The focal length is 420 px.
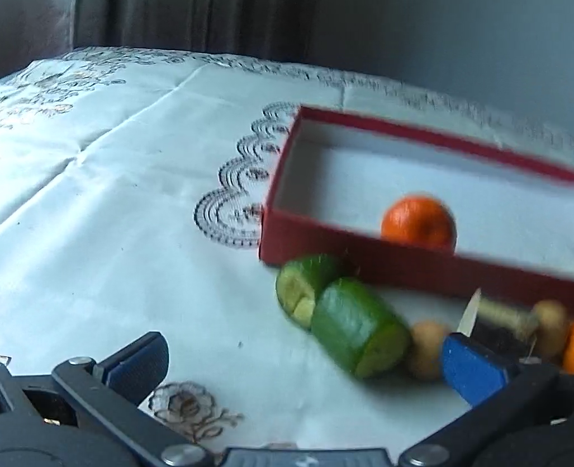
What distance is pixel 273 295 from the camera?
0.686ft

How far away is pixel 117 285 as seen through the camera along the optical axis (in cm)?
19.8

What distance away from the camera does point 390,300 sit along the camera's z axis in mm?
217

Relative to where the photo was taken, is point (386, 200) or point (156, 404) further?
point (386, 200)

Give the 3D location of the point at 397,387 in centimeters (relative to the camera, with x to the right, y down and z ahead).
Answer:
(4.7, 6.7, 16.9)

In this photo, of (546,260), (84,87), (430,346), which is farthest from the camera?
(84,87)

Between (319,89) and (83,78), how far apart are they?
319 mm

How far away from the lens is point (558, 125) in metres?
1.024

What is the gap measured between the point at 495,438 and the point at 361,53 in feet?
4.373

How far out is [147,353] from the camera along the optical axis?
121 millimetres

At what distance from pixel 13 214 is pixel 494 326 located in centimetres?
28.5

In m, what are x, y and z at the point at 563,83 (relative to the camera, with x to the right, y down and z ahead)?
(0.794, -0.440, 0.958)

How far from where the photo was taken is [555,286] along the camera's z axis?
20.4 cm

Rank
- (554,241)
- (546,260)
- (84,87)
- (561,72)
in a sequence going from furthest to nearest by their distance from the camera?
(561,72) → (84,87) → (554,241) → (546,260)

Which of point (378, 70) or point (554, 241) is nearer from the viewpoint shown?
point (554, 241)

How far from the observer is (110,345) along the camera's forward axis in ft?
0.546

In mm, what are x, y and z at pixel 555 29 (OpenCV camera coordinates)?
(756, -586, 902)

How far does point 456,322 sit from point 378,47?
46.76 inches

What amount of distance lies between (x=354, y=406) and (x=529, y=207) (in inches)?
10.86

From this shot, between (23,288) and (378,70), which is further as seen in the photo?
(378,70)

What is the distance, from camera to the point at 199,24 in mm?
882

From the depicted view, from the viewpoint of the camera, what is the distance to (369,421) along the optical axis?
0.502 ft

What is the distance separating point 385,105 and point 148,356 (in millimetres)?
487
